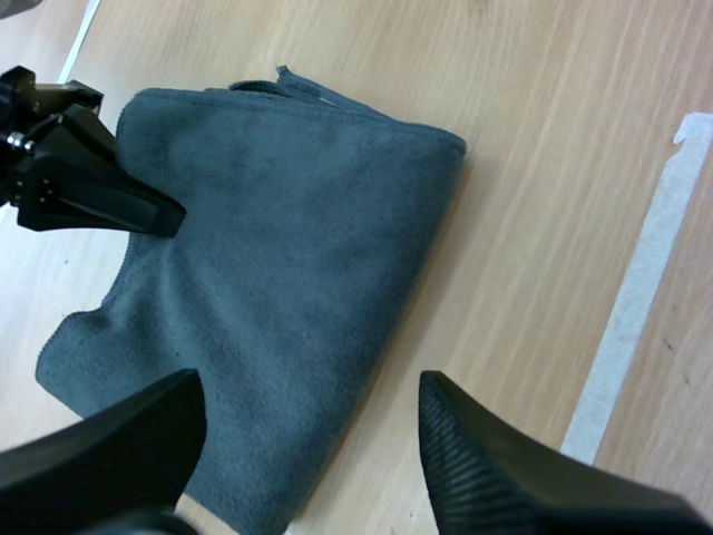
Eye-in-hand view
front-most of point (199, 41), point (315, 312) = point (315, 312)
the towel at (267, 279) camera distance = 22.7 cm
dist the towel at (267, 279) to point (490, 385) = 12.1 cm
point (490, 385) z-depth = 18.7 cm
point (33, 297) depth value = 32.2 cm
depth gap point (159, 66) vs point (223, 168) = 7.2 cm
